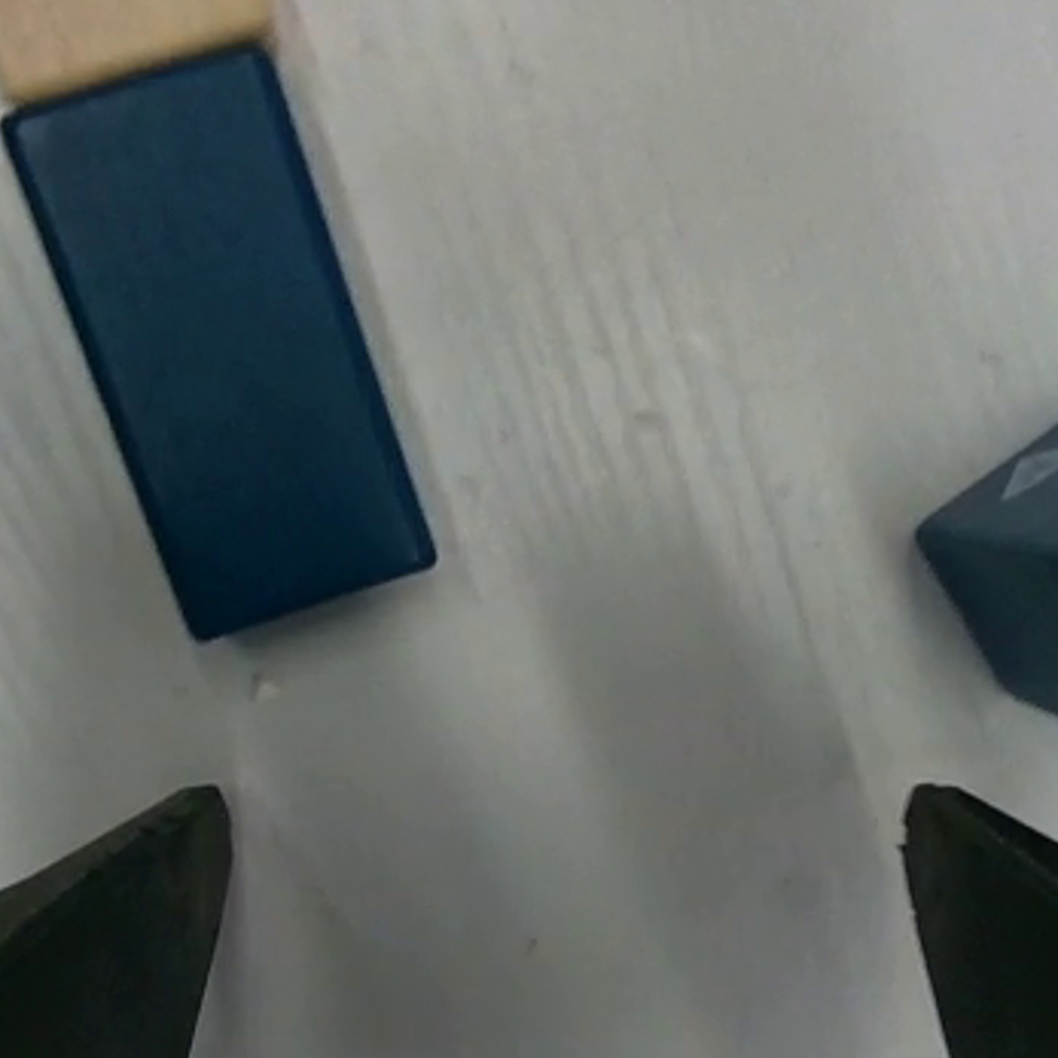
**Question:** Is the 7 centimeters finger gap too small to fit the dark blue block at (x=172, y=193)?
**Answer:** no

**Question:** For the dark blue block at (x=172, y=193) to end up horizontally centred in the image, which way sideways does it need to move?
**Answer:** right

